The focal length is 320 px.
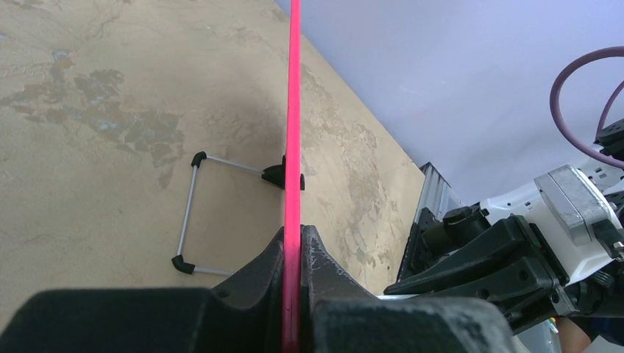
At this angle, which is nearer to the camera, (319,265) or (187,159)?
(319,265)

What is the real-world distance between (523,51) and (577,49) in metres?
0.09

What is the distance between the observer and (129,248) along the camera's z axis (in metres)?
0.31

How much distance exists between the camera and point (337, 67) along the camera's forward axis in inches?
33.61

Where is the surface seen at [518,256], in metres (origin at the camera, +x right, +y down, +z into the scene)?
(0.154, 0.058, 0.238)

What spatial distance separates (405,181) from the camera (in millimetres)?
768

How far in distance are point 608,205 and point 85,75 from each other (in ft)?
1.66

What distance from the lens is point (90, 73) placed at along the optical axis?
37.6cm

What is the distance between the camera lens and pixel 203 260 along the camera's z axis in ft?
1.17

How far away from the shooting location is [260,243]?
1.363 ft

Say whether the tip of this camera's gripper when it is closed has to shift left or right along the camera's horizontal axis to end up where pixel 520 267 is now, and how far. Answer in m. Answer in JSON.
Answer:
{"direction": "right", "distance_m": 0.154}

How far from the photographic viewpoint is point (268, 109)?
1.835 feet

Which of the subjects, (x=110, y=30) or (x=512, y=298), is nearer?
(x=512, y=298)

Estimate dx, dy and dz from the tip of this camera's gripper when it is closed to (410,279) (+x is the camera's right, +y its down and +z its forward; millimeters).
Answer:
(91, 64, 131)

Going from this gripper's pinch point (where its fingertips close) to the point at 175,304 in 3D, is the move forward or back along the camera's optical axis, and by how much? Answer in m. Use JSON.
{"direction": "back", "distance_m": 0.115}

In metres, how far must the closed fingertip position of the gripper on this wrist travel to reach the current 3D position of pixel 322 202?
0.39

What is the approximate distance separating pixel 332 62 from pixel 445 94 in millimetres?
303

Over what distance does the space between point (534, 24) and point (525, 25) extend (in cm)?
1.7

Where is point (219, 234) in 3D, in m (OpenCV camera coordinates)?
(-0.118, 0.066, 0.384)

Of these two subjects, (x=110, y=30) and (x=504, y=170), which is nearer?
(x=110, y=30)

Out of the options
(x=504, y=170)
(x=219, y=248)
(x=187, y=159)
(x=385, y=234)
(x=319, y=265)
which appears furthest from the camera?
(x=504, y=170)

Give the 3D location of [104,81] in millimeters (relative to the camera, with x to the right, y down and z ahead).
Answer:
(-259, -120, 383)

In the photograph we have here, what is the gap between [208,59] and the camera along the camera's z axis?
521mm

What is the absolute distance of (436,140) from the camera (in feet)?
2.78

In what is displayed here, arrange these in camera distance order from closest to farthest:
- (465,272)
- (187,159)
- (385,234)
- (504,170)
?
(465,272), (187,159), (385,234), (504,170)

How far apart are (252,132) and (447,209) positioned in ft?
1.87

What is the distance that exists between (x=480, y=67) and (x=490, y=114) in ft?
0.38
